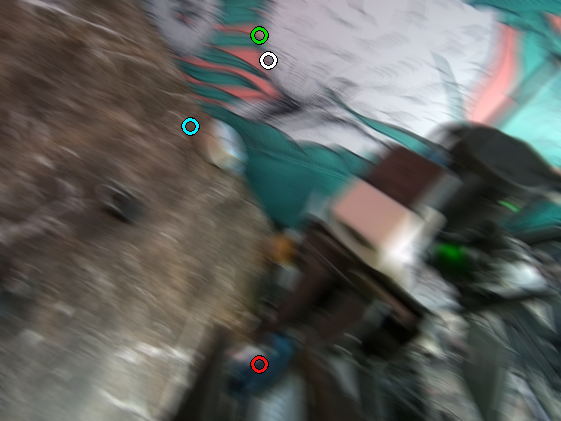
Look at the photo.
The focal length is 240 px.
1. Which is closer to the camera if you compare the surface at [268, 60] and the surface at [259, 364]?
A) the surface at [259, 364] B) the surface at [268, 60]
A
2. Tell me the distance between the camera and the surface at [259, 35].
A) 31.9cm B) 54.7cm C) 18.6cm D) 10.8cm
B
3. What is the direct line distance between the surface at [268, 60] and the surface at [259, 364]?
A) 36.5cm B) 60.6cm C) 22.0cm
B
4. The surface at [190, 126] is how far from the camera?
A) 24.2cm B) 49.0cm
B
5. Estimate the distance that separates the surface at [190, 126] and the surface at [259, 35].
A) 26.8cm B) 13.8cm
A
